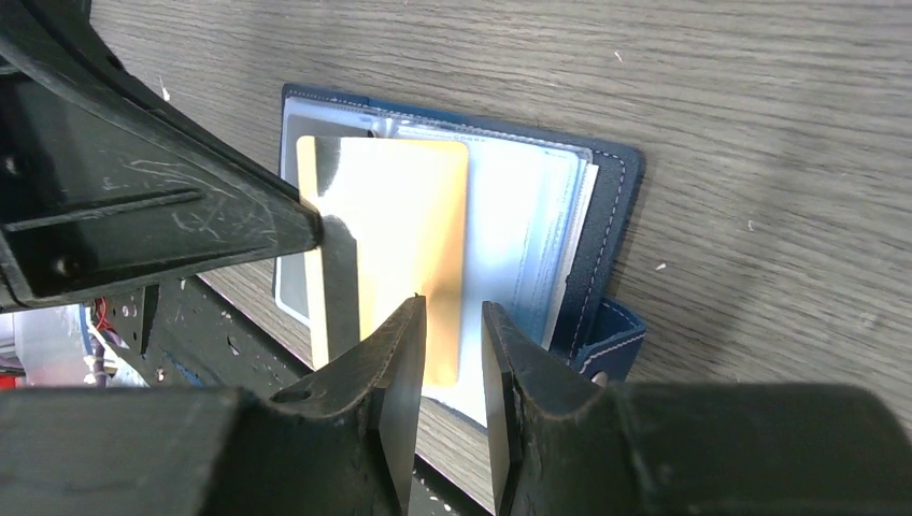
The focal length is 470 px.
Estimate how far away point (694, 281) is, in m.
0.121
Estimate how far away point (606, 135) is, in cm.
13.2
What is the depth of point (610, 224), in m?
0.127
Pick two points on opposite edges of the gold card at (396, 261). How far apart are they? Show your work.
True size ~ 5.5 cm
Edge pixels: (305, 257), (462, 264)
Apparent size = sqrt((462 - 305)**2 + (264 - 257)**2) = 157 px
